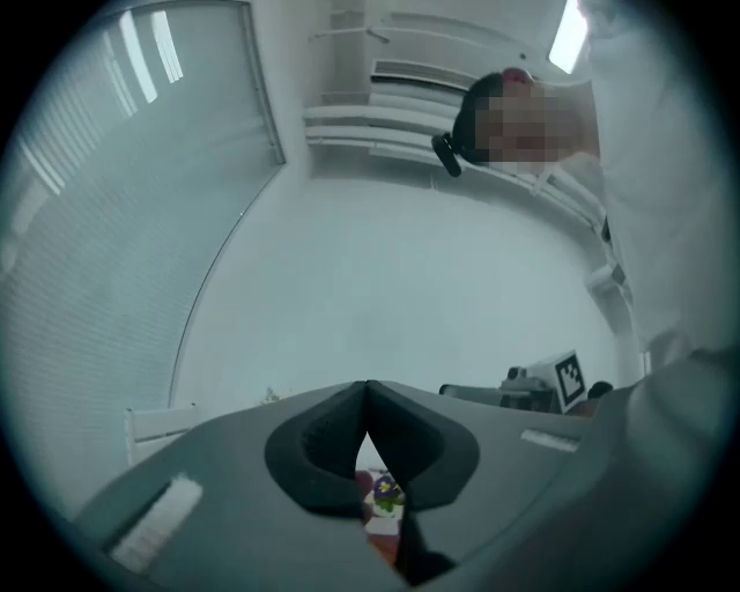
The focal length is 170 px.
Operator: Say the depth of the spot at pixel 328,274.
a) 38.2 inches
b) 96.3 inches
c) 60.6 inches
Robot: a)
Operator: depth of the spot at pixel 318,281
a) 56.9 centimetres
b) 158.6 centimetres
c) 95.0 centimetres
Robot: c)
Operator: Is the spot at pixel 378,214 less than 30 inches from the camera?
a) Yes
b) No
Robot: b)
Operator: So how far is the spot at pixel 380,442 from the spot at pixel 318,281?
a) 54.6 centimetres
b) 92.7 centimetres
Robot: b)
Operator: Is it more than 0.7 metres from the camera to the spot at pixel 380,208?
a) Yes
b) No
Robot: a)
